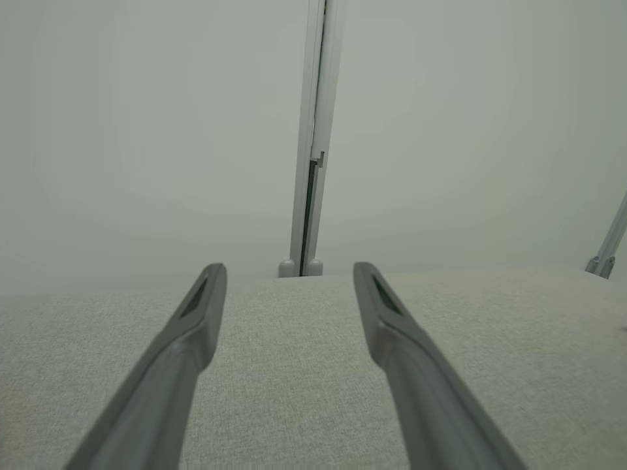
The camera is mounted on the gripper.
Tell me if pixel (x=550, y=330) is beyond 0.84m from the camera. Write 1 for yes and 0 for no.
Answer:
0
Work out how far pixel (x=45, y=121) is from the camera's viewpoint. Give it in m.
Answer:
0.544m
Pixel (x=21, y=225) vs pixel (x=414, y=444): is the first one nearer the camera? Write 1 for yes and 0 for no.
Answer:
0
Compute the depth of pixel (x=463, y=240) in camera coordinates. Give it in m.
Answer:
0.905m
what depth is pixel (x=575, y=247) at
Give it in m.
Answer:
1.029m
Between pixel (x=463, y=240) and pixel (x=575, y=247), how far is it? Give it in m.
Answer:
0.433m
